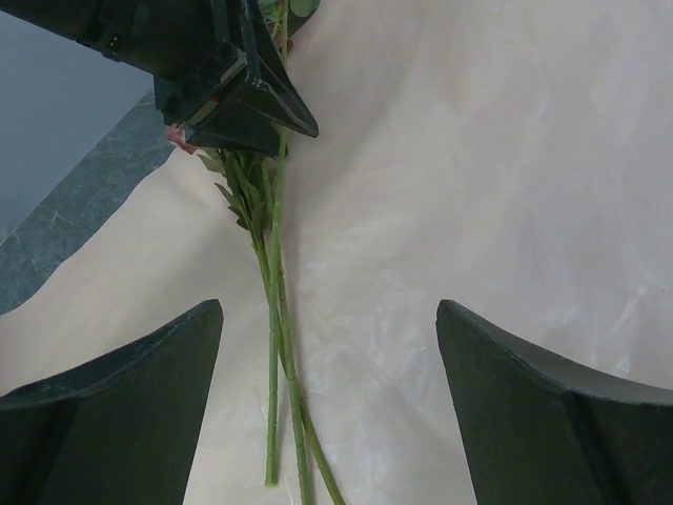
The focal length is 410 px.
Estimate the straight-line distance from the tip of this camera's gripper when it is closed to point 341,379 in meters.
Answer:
0.119

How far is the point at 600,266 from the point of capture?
211 millimetres

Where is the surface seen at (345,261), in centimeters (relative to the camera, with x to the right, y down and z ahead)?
(0.8, 0.6, 28.9)

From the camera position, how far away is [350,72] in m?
0.369

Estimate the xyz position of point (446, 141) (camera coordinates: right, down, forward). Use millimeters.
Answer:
(79, -79, 289)

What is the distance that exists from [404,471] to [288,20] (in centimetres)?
41.4

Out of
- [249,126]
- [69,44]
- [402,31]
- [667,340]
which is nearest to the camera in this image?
[667,340]

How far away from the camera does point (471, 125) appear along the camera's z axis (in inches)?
10.92

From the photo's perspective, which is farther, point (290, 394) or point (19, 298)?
point (19, 298)

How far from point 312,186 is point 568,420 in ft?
0.919

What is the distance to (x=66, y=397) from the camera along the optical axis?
69 millimetres

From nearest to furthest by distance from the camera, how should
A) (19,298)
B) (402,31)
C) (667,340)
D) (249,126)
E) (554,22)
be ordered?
(667,340) → (554,22) → (249,126) → (402,31) → (19,298)

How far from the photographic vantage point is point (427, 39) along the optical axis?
1.057ft

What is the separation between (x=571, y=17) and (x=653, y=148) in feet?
0.309

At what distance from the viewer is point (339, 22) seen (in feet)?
1.319

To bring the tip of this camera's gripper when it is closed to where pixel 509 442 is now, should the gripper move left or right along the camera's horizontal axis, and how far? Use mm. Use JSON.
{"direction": "right", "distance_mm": 41}

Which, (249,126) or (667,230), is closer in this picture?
(667,230)

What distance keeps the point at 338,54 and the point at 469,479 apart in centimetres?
35.7

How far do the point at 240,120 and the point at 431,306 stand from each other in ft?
0.604

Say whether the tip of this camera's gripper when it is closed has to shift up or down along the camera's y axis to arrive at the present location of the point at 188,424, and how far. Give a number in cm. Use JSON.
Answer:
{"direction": "down", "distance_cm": 2.7}

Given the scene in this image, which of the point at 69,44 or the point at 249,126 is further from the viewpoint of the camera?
the point at 69,44

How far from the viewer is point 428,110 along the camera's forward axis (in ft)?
1.005

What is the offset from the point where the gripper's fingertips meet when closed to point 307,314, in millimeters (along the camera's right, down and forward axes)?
(-16, 21, 132)

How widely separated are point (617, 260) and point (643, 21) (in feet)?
0.398

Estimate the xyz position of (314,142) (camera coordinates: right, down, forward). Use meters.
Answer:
(-0.017, -0.094, 0.350)

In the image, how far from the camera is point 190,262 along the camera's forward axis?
0.344 meters

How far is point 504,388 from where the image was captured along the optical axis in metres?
0.093
